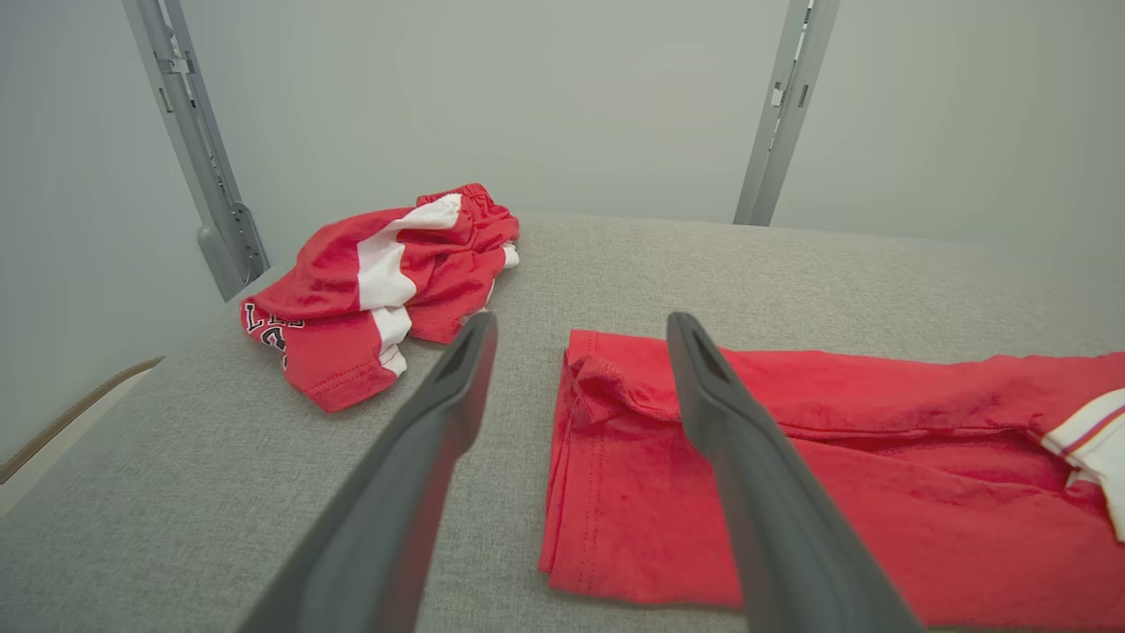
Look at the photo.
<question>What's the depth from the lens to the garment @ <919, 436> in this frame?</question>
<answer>I'd estimate 23.0 centimetres.</answer>
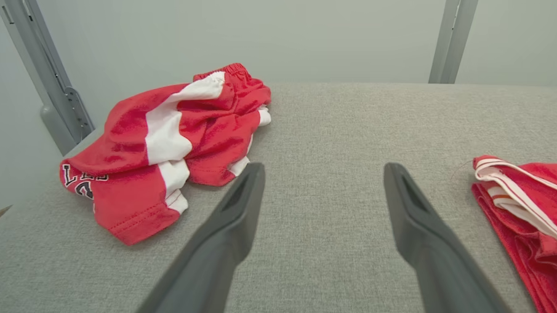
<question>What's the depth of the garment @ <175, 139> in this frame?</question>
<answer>I'd estimate 25.9 centimetres.</answer>
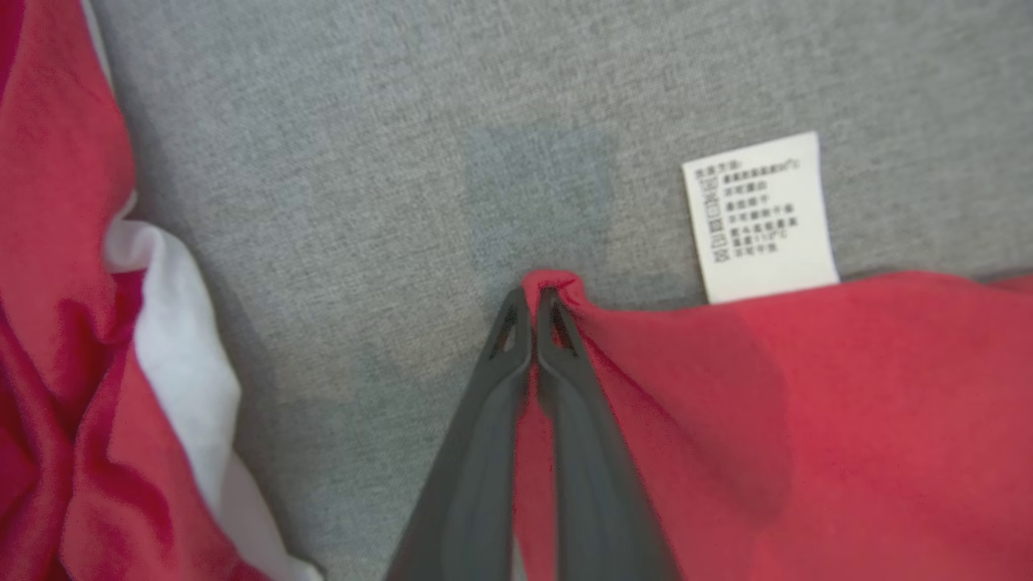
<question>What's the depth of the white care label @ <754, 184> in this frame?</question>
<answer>I'd estimate 8.3 centimetres.</answer>
